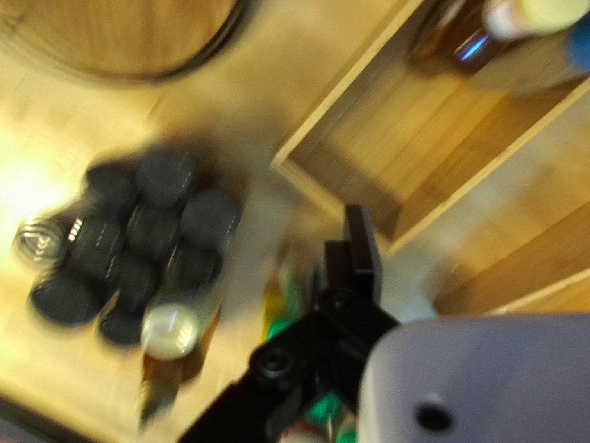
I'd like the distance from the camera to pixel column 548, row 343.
roughly 8.1 centimeters
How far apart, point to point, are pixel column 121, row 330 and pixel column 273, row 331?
roughly 14.5 centimeters
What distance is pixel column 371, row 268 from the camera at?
roughly 12.4 centimeters
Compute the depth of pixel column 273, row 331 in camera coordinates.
roughly 32.7 centimeters
